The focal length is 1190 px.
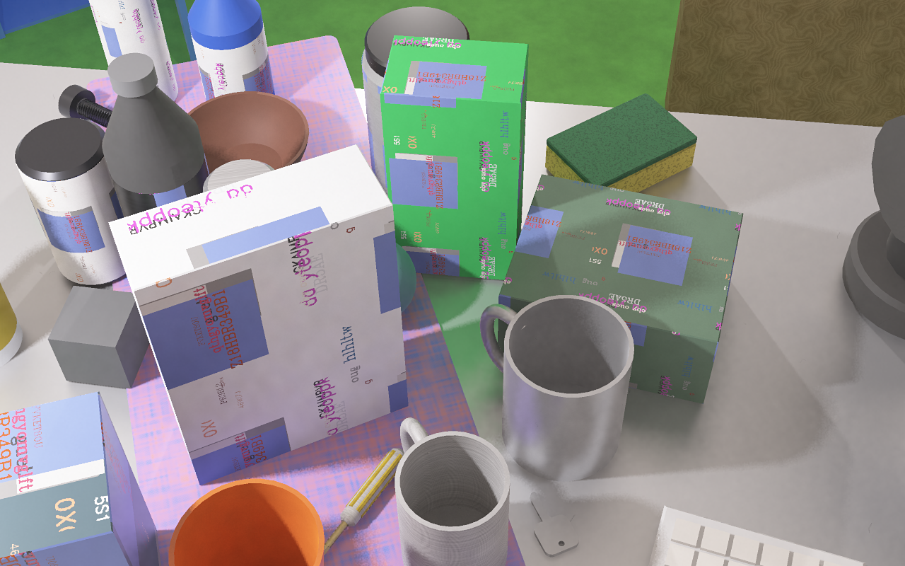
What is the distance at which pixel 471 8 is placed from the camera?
104.94 inches

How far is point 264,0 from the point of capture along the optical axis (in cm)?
269.9

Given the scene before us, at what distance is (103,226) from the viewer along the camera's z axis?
34.91 inches

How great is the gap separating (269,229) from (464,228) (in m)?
0.23

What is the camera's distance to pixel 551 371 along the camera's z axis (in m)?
0.85

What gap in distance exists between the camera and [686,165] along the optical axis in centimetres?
100.3

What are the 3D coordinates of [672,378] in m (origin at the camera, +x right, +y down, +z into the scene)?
(0.155, 0.067, 0.839)

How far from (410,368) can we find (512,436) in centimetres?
10.6

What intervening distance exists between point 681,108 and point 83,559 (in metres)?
1.90

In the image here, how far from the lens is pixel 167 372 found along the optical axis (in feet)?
2.35

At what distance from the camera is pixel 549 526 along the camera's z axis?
78.6cm

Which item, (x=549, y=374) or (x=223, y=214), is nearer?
(x=223, y=214)

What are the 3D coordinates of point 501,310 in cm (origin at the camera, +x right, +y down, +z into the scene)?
(3.3, 1.8, 80.1)

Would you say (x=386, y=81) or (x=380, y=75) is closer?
(x=386, y=81)

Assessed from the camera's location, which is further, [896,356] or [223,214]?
[896,356]

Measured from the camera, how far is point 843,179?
1.00 metres

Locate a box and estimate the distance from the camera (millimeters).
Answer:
(271,308), 714 millimeters

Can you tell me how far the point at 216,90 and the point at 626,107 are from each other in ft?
1.15

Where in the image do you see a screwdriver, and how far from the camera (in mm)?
(367, 494), 792 mm
